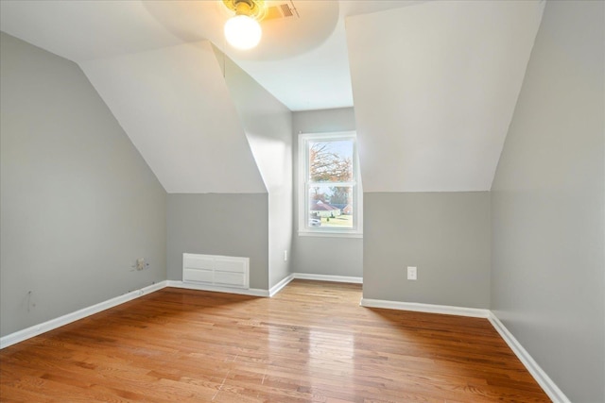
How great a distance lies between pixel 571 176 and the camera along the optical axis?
1.50 meters

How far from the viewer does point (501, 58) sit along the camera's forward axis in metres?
2.03

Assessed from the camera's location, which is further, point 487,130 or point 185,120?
point 185,120

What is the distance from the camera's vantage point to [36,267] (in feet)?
8.00

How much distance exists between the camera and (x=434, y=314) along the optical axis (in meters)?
2.94

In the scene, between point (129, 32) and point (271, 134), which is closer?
point (129, 32)

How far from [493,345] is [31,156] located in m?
3.98

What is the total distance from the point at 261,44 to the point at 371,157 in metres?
1.38

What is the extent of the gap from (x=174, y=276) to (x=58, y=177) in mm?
1790

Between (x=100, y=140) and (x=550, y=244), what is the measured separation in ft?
12.5

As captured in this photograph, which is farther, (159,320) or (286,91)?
(286,91)

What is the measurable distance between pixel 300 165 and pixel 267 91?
47.8 inches

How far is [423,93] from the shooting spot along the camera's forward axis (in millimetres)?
2326

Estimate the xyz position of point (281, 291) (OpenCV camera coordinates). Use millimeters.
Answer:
(-265, 1121, 3680)

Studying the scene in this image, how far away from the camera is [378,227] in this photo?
10.3 ft

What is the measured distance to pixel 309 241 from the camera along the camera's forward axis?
13.9 ft

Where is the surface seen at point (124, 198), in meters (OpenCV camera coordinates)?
(-1.96, -0.03, 3.25)

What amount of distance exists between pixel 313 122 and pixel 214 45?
2.02 meters

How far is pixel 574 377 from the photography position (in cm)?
149

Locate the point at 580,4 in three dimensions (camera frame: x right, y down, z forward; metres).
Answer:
(1.34, -0.95, 1.42)

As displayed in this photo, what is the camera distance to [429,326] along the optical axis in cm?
267

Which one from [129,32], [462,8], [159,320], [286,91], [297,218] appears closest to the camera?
[462,8]

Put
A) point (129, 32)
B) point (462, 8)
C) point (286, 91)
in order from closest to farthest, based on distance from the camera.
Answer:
1. point (462, 8)
2. point (129, 32)
3. point (286, 91)
